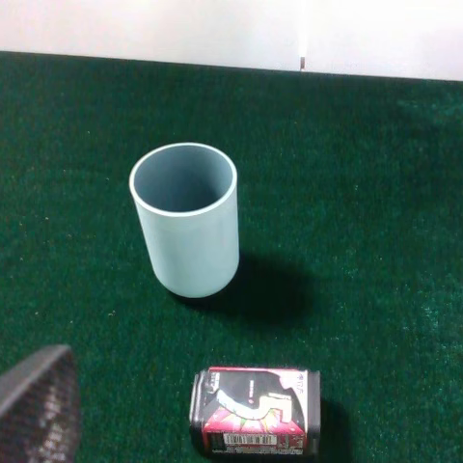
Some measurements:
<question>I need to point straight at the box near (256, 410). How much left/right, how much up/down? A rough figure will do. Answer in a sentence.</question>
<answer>Getting the TCP in line with the box near (256, 410) takes 0.02 m left and 0.16 m down.</answer>
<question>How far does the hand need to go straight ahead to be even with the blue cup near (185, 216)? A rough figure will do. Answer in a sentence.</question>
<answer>The along-axis distance from the fingertips to the blue cup near (185, 216) works out to 0.25 m.</answer>
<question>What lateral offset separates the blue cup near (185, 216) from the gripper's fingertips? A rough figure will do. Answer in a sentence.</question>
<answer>The lateral offset of the blue cup near (185, 216) from the gripper fingertips is 0.06 m left.</answer>
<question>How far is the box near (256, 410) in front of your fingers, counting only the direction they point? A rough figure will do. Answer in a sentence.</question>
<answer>Only counting the approach direction, the box near (256, 410) is forward of the fingertip plane by 0.18 m.</answer>
